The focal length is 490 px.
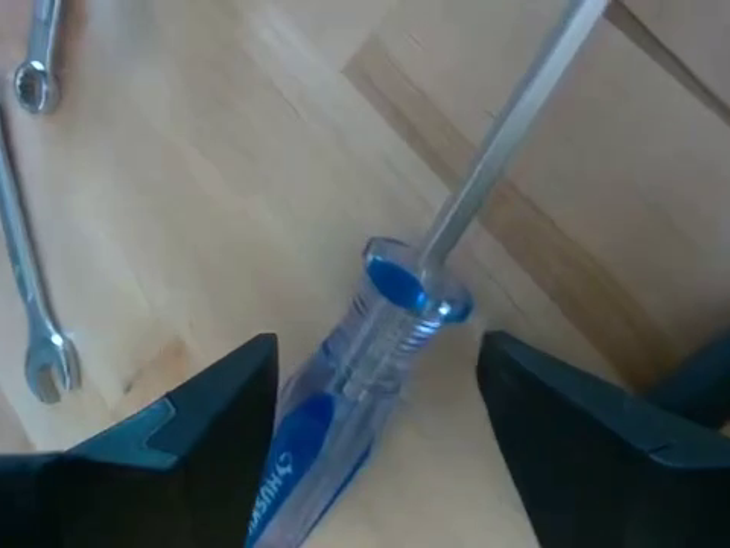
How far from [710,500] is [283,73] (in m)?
0.095

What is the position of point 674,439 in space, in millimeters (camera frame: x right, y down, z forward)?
(39, 21, 63)

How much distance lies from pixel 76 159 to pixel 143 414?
0.085 m

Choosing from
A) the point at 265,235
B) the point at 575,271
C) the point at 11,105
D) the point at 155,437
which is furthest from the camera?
the point at 11,105

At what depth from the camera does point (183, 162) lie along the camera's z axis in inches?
4.41

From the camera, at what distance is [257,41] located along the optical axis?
10.1 centimetres

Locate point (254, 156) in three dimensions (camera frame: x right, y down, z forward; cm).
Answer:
(-2.3, -2.5, 10.5)

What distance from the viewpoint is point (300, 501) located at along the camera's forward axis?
10.1 cm

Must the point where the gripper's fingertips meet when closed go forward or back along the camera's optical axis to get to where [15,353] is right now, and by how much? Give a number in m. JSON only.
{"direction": "forward", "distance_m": 0.034}

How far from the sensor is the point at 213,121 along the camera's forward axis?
108 millimetres

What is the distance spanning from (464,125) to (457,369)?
0.146 ft

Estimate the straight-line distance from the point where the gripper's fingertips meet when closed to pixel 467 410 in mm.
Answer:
20

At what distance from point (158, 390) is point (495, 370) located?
0.273 ft

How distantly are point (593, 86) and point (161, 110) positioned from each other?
0.090 metres

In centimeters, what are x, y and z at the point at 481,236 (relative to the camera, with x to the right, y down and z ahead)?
(2.1, -0.7, 9.0)

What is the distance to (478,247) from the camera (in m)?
0.090

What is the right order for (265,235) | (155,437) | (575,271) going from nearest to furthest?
1. (155,437)
2. (575,271)
3. (265,235)

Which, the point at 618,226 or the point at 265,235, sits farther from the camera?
the point at 265,235

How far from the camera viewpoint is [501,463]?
95 millimetres

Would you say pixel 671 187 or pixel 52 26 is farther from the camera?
pixel 52 26

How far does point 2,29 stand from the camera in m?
0.128

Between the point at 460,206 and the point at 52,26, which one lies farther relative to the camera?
the point at 52,26

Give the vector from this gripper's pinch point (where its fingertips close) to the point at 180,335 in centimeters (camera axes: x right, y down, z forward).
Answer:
(-5.3, -0.3, 1.0)

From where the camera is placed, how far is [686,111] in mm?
76

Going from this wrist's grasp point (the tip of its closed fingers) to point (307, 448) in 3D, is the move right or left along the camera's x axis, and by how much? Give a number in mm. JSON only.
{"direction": "left", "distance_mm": 19}

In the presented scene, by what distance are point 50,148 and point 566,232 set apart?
0.127 meters

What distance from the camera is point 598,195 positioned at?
0.082 meters
